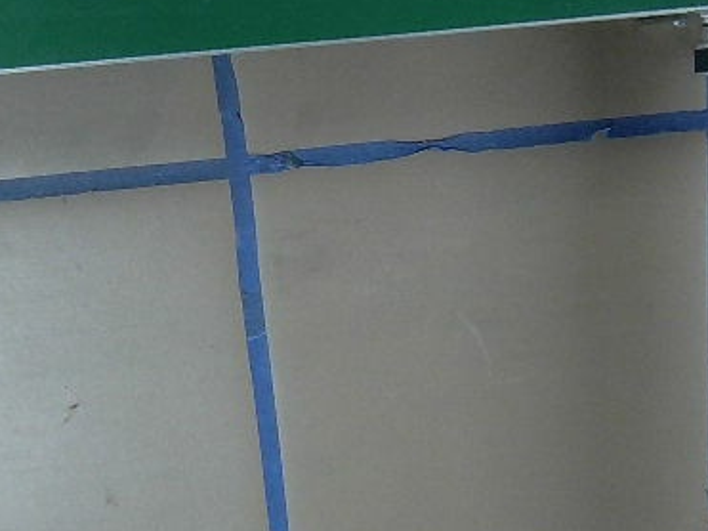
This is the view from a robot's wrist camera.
**Question:** For the log: distance between the surface at (23,203) and the surface at (697,365)?
A) 793 mm
B) 530 mm
C) 354 mm
D) 237 mm
**Answer:** C) 354 mm

**Question:** I'm wondering how far the surface at (684,276) is from the surface at (586,507).
A) 92 mm
B) 135 mm
**Answer:** B) 135 mm

**Question:** Please estimate how far the surface at (621,432) lies from the surface at (92,251).
A) 150 mm
B) 78 mm
C) 561 mm
D) 291 mm
**Answer:** D) 291 mm

